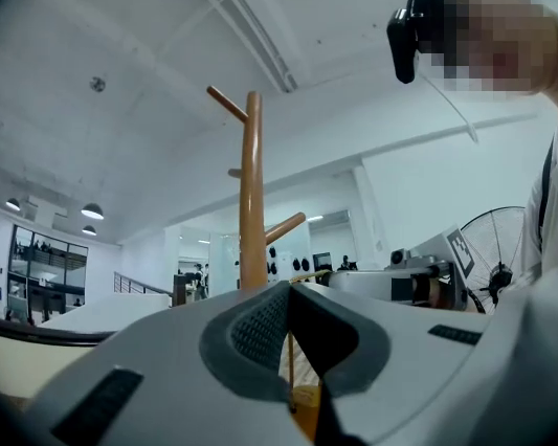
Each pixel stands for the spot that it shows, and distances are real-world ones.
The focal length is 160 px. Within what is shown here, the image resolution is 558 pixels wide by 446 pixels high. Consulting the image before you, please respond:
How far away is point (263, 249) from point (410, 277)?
154 millimetres

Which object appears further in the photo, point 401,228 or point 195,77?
point 195,77

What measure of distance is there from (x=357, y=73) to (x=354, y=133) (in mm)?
992

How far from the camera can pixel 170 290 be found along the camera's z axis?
2589 mm

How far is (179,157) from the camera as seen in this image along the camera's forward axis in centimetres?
269.8

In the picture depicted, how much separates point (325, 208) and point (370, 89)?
95.70 inches

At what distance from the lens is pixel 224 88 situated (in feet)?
5.65

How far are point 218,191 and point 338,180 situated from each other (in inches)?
100.71

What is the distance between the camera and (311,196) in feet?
11.46

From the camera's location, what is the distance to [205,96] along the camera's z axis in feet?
5.93

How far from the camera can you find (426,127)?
0.85m

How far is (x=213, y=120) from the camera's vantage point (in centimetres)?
218.5

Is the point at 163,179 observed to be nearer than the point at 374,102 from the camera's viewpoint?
No

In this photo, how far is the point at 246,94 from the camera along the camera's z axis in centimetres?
185.6

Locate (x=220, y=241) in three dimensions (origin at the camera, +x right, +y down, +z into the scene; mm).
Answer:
(-1636, 530, 4320)

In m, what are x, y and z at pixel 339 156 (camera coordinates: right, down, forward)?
(0.520, -0.563, 1.217)

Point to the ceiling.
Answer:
[264,22]

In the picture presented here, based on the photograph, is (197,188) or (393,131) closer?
(393,131)
